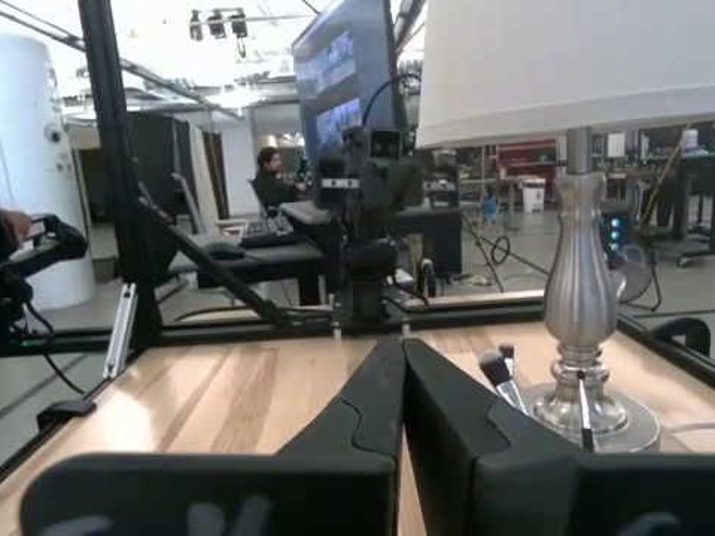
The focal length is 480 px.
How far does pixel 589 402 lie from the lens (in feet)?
1.33

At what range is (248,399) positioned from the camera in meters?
0.57

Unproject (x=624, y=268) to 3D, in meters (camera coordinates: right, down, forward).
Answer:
(1.829, 0.006, 3.308)

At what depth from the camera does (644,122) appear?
0.27 meters

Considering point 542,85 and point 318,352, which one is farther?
point 318,352

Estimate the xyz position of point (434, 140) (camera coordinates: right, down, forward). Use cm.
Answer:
(5.5, -9.1, 34.6)

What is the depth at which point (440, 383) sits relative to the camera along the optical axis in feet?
0.27

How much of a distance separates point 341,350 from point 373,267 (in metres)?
0.14

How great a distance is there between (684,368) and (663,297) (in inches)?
129.61

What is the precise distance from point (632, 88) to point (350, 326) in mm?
545

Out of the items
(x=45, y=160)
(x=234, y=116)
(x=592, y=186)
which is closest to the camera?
(x=592, y=186)

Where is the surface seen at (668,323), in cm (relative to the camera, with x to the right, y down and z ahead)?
(39.9, 7.2, 62.0)

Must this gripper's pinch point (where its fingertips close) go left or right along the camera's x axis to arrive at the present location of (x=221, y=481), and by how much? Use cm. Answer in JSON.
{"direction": "left", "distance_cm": 2.0}

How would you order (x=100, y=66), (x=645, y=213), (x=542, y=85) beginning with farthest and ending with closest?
(x=645, y=213) > (x=100, y=66) > (x=542, y=85)

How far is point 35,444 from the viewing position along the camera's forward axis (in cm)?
49.1

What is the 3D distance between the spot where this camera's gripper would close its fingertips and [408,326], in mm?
658

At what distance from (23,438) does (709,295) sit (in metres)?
3.93

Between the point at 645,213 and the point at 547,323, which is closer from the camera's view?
the point at 547,323

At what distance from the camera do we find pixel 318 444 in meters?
0.06

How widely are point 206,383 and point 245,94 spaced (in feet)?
16.34

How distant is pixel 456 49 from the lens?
0.33 meters

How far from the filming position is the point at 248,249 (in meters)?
1.24

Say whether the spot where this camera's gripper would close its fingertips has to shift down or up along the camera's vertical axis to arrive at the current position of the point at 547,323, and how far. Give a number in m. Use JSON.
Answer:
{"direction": "down", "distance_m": 0.030}

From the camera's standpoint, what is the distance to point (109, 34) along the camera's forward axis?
0.68m

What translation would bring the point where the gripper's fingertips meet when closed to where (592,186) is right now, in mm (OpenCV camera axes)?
(174, -83, 271)

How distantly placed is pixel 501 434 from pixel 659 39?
0.28 m

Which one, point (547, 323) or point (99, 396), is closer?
point (547, 323)
